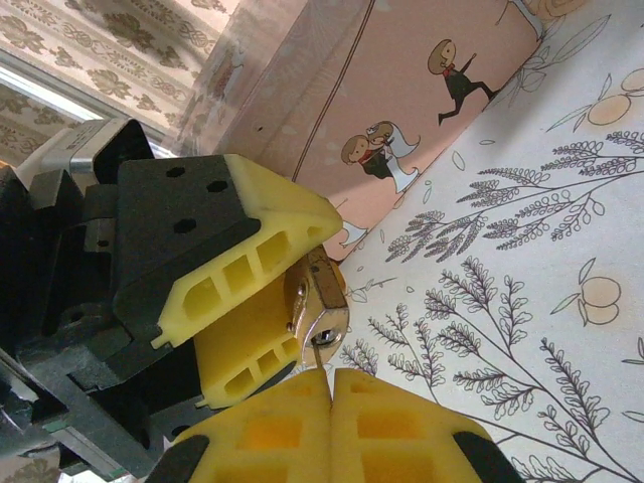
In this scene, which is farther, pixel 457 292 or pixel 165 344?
pixel 457 292

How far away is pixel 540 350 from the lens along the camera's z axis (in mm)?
113

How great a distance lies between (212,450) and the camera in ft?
0.198

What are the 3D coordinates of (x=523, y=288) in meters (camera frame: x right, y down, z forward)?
(0.063, 0.015, 0.124)

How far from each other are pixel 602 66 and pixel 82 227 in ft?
0.565

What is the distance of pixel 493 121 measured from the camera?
0.161 metres

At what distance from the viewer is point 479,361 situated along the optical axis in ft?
0.415

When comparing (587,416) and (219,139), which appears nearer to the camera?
(587,416)

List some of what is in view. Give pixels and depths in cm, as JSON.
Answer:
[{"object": "small brass padlock", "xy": [323, 298], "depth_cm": 10.9}]

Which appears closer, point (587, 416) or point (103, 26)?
point (587, 416)

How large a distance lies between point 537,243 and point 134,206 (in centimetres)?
12.2

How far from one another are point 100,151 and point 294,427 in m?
0.131

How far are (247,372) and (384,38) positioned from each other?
12.2cm

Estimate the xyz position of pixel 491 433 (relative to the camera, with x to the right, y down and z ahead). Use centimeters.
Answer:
(4.9, 5.7, 11.5)

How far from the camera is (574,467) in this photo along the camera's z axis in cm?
9.7

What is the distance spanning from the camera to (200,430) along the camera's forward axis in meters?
0.066

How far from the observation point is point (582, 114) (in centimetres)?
13.1

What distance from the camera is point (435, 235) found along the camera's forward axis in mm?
163
